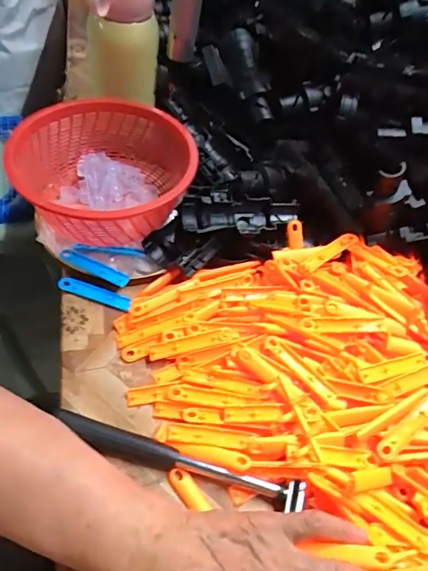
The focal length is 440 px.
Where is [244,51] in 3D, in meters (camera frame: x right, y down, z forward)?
(0.035, -0.269, 0.511)

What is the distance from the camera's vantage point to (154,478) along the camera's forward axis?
13.49 inches

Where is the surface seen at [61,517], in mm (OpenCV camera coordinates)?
(-94, 143, 274)

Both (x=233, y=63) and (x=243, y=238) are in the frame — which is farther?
(x=233, y=63)

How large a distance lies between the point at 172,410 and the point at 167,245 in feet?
0.573

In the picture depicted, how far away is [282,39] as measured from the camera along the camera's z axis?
49.5 centimetres

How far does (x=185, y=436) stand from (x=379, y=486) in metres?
0.155

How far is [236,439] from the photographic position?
0.353 meters

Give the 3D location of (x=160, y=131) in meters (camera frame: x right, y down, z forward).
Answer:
(-0.060, -0.173, 0.498)

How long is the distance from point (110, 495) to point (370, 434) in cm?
20.4

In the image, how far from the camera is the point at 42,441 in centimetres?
29.9

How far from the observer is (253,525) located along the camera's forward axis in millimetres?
293

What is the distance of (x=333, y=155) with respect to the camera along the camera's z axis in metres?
0.477

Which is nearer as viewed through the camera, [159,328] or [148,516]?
[148,516]

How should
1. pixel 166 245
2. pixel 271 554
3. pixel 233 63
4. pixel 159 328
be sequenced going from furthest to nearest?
pixel 233 63, pixel 166 245, pixel 159 328, pixel 271 554

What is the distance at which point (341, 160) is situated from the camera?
0.477 meters

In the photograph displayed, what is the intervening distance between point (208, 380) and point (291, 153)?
264 mm

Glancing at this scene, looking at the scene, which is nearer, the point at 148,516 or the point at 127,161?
the point at 148,516

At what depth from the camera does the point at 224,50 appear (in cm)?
54.5

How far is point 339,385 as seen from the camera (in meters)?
0.373

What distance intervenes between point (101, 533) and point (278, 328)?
21.5 cm

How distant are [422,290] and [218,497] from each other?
27.1 cm

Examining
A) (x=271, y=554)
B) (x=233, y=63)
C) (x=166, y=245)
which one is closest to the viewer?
(x=271, y=554)
